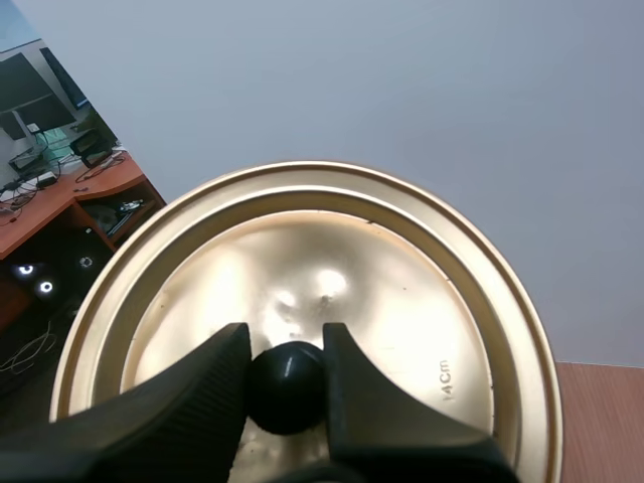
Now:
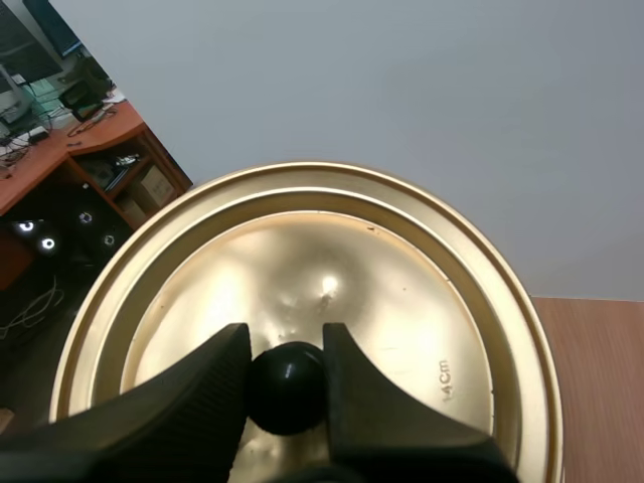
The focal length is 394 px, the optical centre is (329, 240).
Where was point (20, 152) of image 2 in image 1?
[27, 196]
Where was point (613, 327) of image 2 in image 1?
[619, 396]
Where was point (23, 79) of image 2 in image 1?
[38, 128]
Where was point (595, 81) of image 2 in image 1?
[584, 158]
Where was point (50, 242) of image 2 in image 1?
[48, 285]
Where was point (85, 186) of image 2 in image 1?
[87, 231]
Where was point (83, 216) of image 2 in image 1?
[83, 261]
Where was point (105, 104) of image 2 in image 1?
[114, 151]
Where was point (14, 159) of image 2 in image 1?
[21, 203]
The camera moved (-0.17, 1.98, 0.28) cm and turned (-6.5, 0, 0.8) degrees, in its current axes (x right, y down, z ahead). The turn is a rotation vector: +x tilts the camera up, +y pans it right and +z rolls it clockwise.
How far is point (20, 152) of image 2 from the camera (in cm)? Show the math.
Same point in image 1: (27, 196)
Lens distortion: small
Corrected for the turn = (27, 196) rotated by (6.5, 0, -0.8) degrees = (20, 154)
Disparity in y = 154 − 152 = 2 px, too small to triangulate
Depth by eye ≈ 205.1 cm
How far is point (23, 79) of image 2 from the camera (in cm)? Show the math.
Same point in image 1: (38, 128)
Lens distortion: small
Corrected for the turn = (38, 128) rotated by (6.5, 0, -0.8) degrees = (25, 82)
Disparity in y = 82 − 79 = 3 px, too small to triangulate
Depth by eye ≈ 203.0 cm
